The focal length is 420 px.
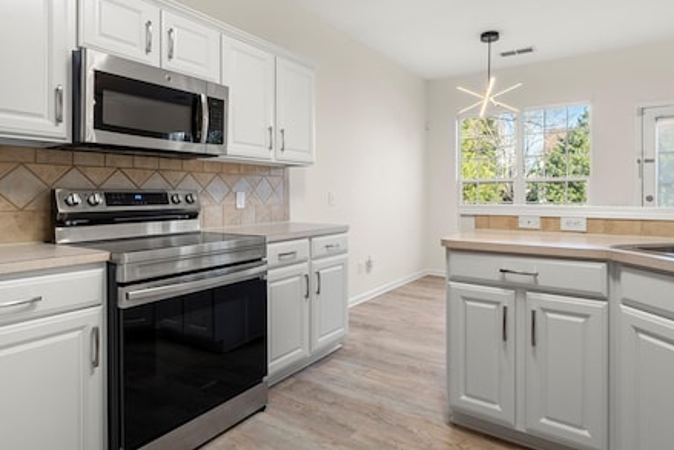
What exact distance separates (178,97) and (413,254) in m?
4.00

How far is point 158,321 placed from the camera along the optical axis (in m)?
1.75

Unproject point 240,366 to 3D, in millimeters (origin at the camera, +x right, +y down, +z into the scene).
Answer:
(-465, 677, 2128)

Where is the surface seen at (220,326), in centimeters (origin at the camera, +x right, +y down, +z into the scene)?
(-53, 46, 201)

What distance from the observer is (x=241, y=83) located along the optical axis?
2.52 meters

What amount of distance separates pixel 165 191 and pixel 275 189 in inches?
39.3

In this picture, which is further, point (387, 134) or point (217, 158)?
point (387, 134)

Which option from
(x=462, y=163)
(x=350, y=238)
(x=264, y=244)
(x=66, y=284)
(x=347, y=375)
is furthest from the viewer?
(x=462, y=163)

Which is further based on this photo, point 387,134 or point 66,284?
point 387,134

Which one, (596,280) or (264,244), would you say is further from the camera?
(264,244)

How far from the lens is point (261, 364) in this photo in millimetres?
2257

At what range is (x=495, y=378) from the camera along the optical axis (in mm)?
1896

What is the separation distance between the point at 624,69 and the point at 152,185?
4.84 meters

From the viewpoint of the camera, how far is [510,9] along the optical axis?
3502 mm

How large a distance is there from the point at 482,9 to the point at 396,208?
2357 mm

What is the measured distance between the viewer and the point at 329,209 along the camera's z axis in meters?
3.88

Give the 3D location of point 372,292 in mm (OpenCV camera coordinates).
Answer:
(386, 710, 4589)

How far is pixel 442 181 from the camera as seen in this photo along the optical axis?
18.7ft

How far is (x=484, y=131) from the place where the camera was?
540 cm

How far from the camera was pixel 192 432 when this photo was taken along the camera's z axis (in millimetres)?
1928

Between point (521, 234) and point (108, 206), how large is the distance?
2.06 meters

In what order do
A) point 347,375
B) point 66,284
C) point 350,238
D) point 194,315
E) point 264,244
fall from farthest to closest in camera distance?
1. point 350,238
2. point 347,375
3. point 264,244
4. point 194,315
5. point 66,284

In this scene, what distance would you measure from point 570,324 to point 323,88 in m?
2.86
